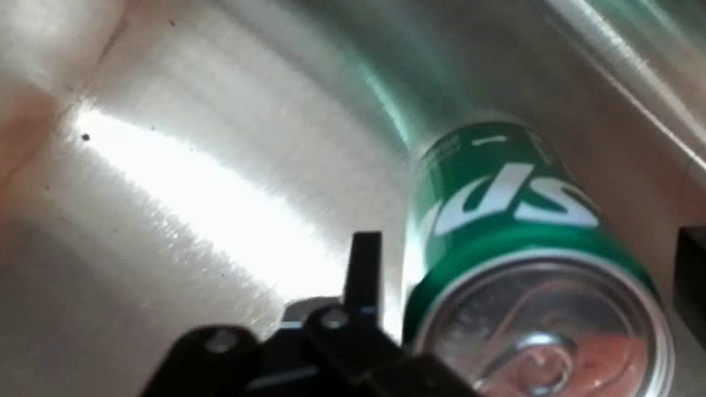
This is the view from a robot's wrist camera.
Depth of the can at pixel (510, 205) from the viewer?

Around 6.0 in.

